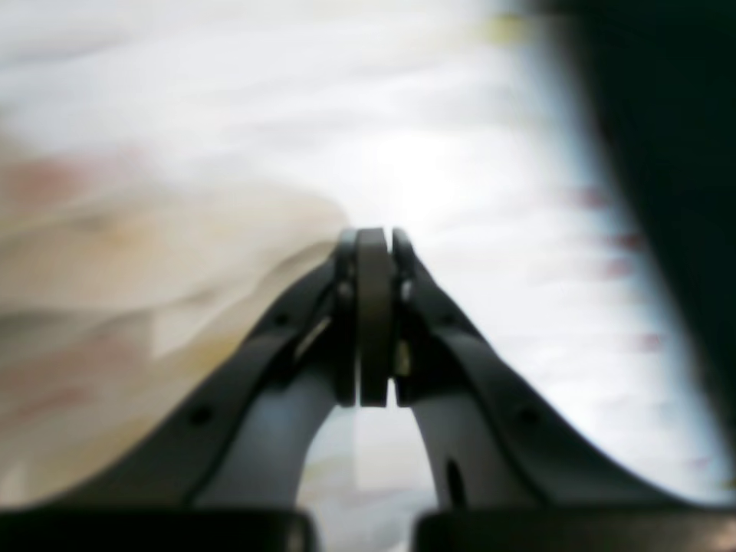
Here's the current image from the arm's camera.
Give me the depth of the spot at (63, 413). Give it in inches. A rough figure will do. Return JSON. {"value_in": 5}
ok so the spot at (685, 101) and the spot at (90, 44), which one is further away from the camera in this shot
Return JSON. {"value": "spot at (685, 101)"}
For the log: distance between the spot at (665, 28) and the spot at (90, 44) in inches? A rough figure will do. Return JSON. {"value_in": 7}
